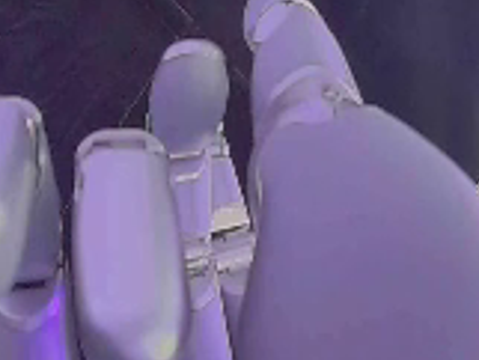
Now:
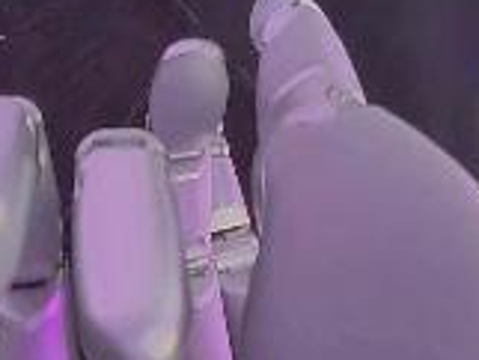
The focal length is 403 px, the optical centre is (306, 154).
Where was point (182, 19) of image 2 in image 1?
[178, 19]
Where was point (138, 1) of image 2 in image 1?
[132, 2]
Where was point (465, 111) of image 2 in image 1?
[459, 110]
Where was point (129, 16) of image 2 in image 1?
[123, 16]
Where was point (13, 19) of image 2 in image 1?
[7, 20]
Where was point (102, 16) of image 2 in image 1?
[96, 17]
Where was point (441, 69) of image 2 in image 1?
[435, 69]
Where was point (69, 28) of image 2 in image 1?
[64, 29]
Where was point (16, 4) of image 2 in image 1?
[10, 5]
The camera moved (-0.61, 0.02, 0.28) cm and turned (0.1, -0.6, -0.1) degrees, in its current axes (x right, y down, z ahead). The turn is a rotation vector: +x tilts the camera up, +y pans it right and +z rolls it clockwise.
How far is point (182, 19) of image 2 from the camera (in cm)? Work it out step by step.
In image 1: (178, 19)
Lens distortion: too large to triangulate
Depth ≈ 105.4 cm
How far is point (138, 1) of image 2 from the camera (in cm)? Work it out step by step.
In image 1: (132, 2)
Lens distortion: too large to triangulate
Depth ≈ 94.6 cm
